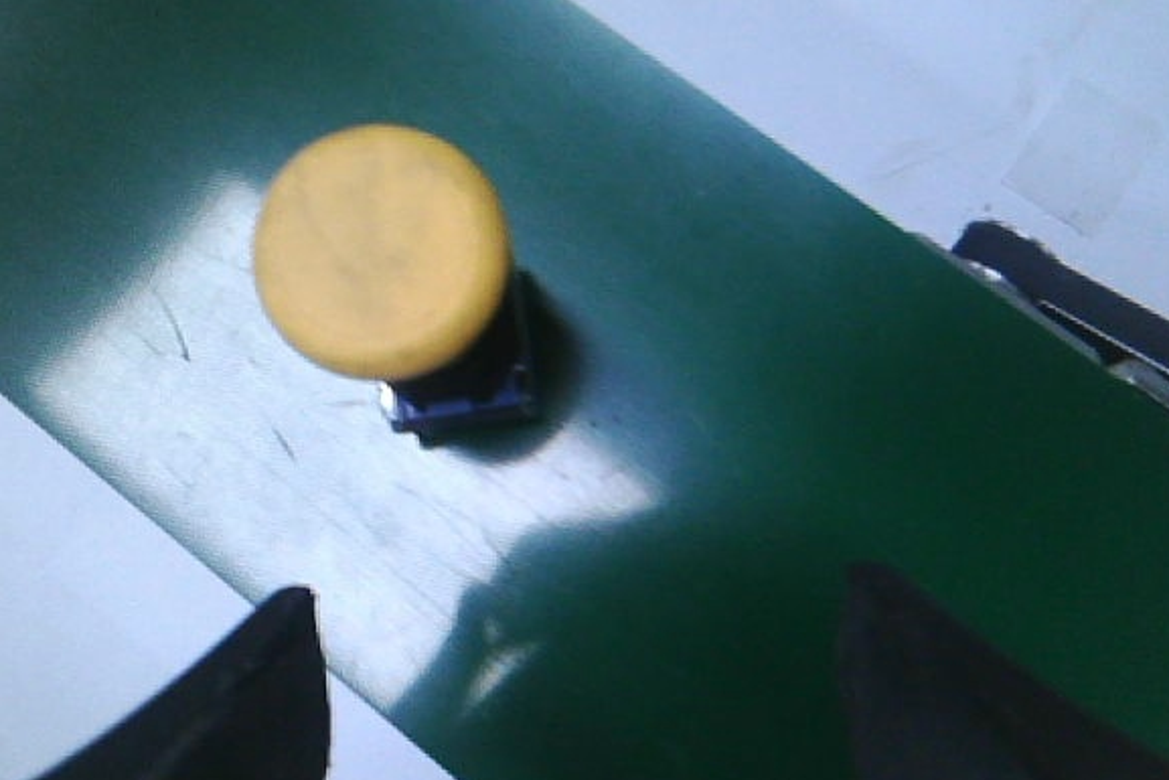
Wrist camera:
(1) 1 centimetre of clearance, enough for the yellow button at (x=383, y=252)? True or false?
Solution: false
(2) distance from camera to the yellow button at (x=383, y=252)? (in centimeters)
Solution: 13
